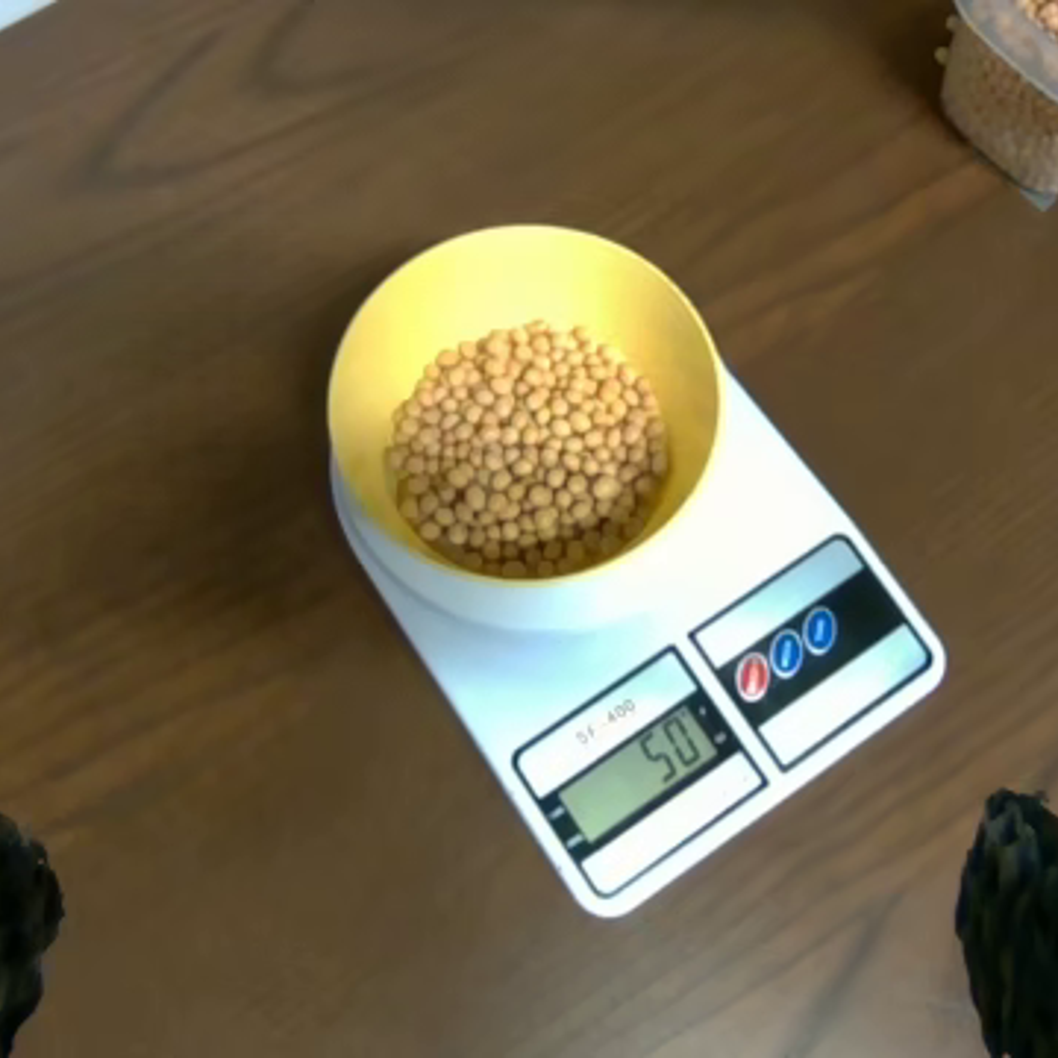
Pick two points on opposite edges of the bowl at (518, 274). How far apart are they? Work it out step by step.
Actual size ≈ 13.0 cm
Opposite edges: (471, 620), (568, 229)
Size in pixels = sqrt((568 - 471)^2 + (620 - 229)^2) = 403 px
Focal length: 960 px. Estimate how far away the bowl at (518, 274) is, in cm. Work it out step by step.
Distance from the camera = focal length * actual size / size in pixels = 960 * 13.0 / 403 = 31.0 cm
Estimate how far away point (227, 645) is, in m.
0.352
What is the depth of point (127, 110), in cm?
43.7
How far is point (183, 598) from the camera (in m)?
0.359
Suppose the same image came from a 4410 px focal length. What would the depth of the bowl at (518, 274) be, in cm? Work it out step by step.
Distance from the camera = focal length * actual size / size in pixels = 4410 * 13.0 / 403 = 142.3 cm
